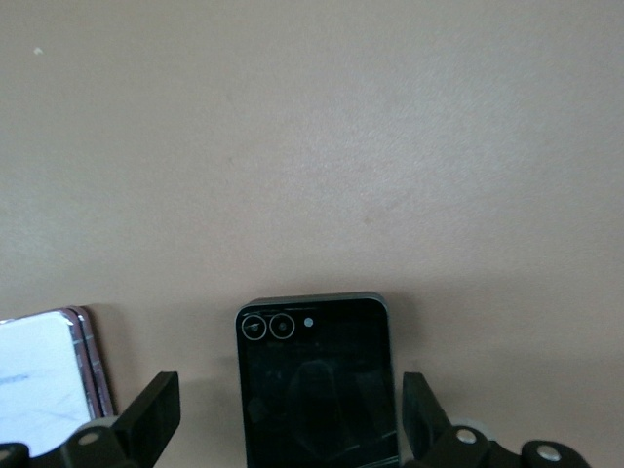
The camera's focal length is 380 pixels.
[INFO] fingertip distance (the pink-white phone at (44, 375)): 12.6 cm.
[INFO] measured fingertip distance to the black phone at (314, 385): 1.3 cm.
